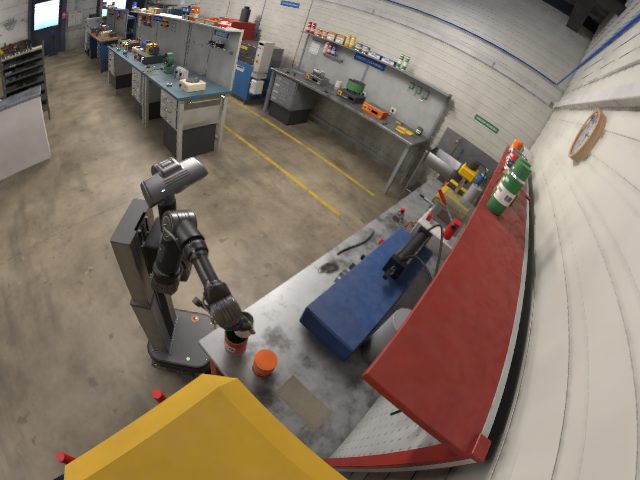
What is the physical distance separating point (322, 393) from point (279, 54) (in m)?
5.427

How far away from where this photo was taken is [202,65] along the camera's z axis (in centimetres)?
303.6

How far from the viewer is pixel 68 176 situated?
2367 millimetres

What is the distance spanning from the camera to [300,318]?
119.3cm

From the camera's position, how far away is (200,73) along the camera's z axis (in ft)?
10.260

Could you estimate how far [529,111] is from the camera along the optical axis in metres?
2.711

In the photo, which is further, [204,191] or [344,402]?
[204,191]

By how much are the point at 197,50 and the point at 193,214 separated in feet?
11.728

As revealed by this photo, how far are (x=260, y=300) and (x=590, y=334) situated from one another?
1.183 meters

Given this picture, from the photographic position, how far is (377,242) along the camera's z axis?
68.91 inches

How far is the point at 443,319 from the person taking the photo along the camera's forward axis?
459mm

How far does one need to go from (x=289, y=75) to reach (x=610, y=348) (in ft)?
15.902

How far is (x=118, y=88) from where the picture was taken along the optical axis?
13.761 feet

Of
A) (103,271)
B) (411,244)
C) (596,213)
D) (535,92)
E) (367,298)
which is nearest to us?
(596,213)

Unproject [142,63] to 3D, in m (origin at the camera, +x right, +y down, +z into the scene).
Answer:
(-2.679, -2.663, 3.091)

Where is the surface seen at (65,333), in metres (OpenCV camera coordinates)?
(-1.883, 0.692, 1.409)

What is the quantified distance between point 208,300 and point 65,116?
5321mm

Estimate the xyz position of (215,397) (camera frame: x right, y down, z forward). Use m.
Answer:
(-0.109, 0.165, 0.250)

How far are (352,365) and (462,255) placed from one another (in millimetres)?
750

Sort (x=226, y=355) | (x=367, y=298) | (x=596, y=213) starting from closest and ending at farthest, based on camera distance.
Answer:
(x=596, y=213) < (x=226, y=355) < (x=367, y=298)

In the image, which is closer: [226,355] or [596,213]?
[596,213]

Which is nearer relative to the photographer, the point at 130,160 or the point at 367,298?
the point at 367,298

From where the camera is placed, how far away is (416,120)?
375.5cm
